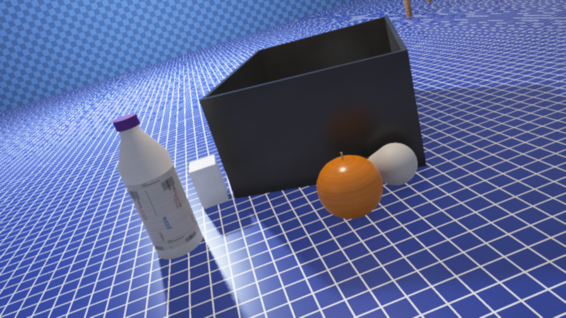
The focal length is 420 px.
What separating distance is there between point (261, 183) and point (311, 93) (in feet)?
0.553

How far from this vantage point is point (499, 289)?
36.2 centimetres

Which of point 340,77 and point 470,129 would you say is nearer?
point 340,77

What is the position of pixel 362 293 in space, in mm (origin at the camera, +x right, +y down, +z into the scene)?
(77, 131, 403)

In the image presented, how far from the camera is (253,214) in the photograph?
2.006ft

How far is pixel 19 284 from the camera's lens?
0.614 meters

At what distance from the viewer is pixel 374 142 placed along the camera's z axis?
0.598 m

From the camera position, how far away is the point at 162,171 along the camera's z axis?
1.723 feet

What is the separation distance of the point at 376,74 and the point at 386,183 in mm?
148

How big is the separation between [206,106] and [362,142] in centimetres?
23.6

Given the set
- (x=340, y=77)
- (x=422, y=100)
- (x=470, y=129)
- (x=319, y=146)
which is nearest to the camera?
(x=340, y=77)

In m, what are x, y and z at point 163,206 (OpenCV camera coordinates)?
(-0.152, 0.061, 0.532)

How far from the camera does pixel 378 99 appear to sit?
1.871 feet

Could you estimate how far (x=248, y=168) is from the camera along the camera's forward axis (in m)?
0.649

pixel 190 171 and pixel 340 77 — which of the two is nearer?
pixel 340 77

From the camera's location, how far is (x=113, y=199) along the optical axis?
0.831 meters

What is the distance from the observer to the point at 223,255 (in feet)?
1.745

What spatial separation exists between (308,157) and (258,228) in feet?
0.435

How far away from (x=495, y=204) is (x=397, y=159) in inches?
4.91

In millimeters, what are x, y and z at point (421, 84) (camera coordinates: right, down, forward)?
(318, -173, 959)

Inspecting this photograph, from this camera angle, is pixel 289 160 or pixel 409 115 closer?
pixel 409 115

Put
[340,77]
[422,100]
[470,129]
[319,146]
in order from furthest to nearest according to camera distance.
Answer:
[422,100] → [470,129] → [319,146] → [340,77]

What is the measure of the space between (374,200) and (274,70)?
0.561m
